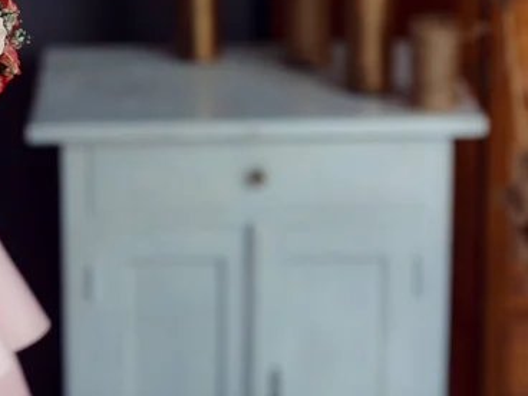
Give the depth of the cabinet drawer relative to the camera. Answer: 2.54 metres
Tell me the distance from the viewpoint to point (484, 58). Answer: 2.80 metres
How much distance separates the camera from point (482, 274)? Answer: 2.84 metres
Given 1 metre, is point (165, 258) nearer the camera than that? Yes or no? Answer: no
